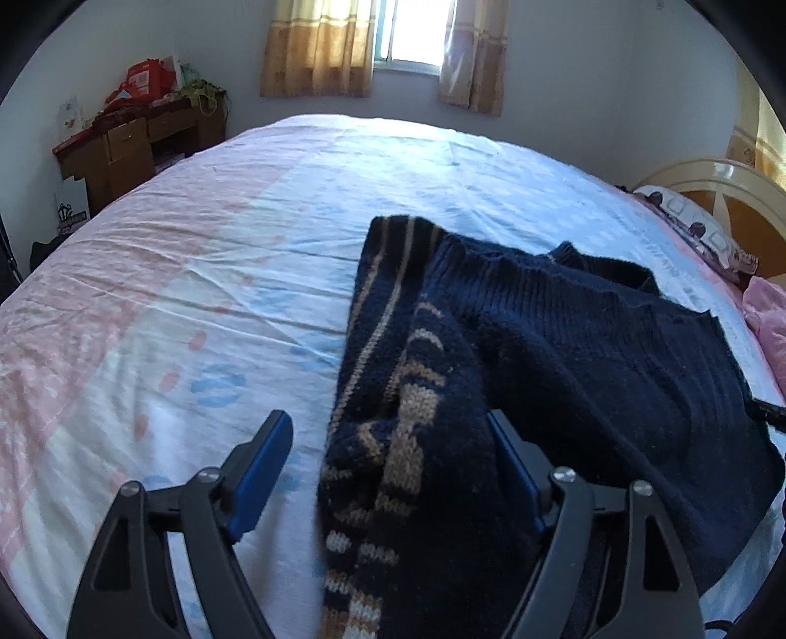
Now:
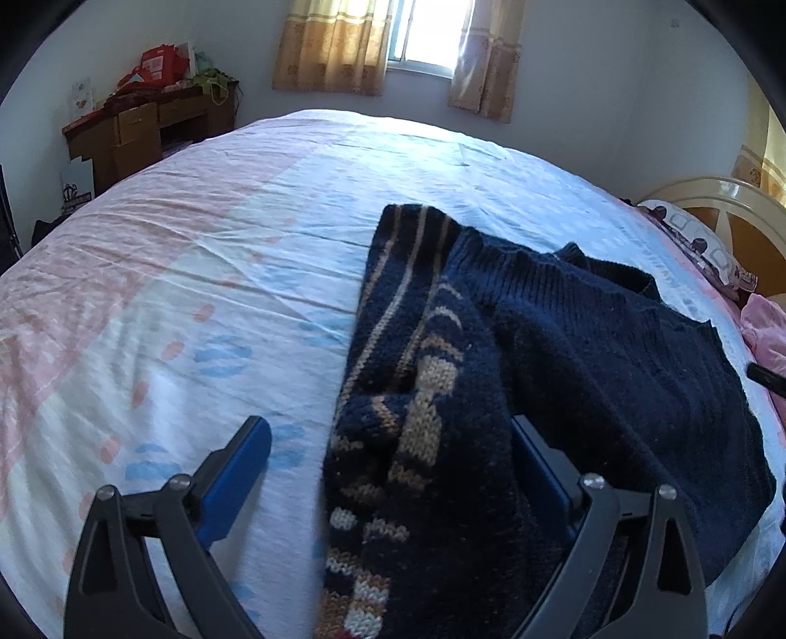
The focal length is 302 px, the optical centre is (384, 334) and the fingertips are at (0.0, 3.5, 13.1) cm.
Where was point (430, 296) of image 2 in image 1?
[414, 315]
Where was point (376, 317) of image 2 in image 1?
[364, 339]
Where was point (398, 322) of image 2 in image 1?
[386, 343]
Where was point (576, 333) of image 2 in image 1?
[564, 341]
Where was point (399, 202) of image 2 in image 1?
[387, 213]
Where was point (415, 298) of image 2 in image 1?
[404, 316]
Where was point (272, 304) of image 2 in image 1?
[264, 329]
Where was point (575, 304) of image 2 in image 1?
[563, 308]
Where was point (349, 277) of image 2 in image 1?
[339, 295]
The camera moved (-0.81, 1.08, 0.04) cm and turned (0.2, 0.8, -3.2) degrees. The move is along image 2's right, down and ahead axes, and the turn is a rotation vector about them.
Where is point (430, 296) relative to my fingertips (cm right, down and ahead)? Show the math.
In image 1: (414, 315)
Lens distortion: small
With the camera's turn undone = (414, 315) rotated by (-0.2, -0.8, 3.2) degrees = (411, 318)
Parallax in y = 318 - 296 = 22 px
Pixels from centre = 318 - 334 = -16 px
Depth = (focal length × move down - pixels from centre × move ahead) / parallax = (302 × 1.08 - (-16) × 0.04) / 22 = (326.16 - (-0.64)) / 22 = 326.8 / 22 = 14.9 cm
Right of the camera = (x - centre x) × depth / focal length = (430 - 384) × 14.9 / 302 = 2.3 cm
Down from the camera = (y - centre y) × depth / focal length = (296 - 334) × 14.9 / 302 = -1.9 cm
Offset = (right, down, depth) - fingertips = (2.3, -1.9, 14.9) - (0.0, 3.5, 13.1) = (2.3, -5.4, 1.8) cm
Would the fingertips close on that exact spot? no
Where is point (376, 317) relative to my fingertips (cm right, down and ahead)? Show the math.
In image 1: (364, 339)
Lens distortion: small
With the camera's turn undone = (364, 339) rotated by (-0.2, -0.8, 3.2) degrees = (359, 339)
Parallax in y = 339 - 317 = 22 px
Pixels from centre = 339 - 334 = 5 px
Depth = (focal length × move down - pixels from centre × move ahead) / parallax = (302 × 1.08 - 5 × 0.04) / 22 = (326.16 - 0.2) / 22 = 325.96 / 22 = 14.8 cm
Right of the camera = (x - centre x) × depth / focal length = (376 - 384) × 14.8 / 302 = -0.4 cm
Down from the camera = (y - centre y) × depth / focal length = (317 - 334) × 14.8 / 302 = -0.8 cm
Offset = (right, down, depth) - fingertips = (-0.4, -0.8, 14.8) - (0.0, 3.5, 13.1) = (-0.4, -4.3, 1.7) cm
Would the fingertips close on that exact spot? no
